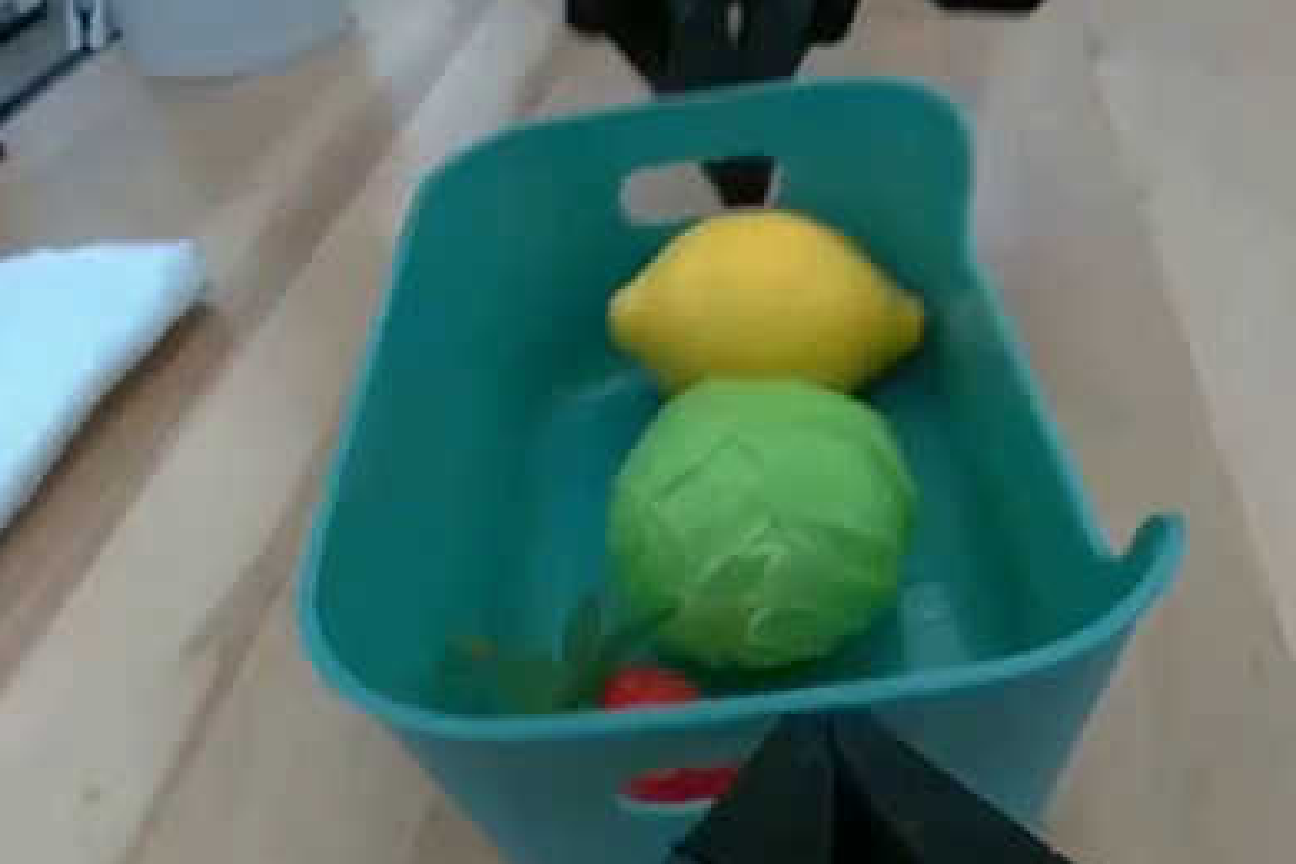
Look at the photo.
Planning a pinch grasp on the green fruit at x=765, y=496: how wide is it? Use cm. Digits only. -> 4.8
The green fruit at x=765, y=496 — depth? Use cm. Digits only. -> 16.7
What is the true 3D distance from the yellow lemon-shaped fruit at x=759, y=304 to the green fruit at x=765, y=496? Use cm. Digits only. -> 5.7
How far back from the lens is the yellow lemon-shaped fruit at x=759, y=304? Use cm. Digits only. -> 20.7
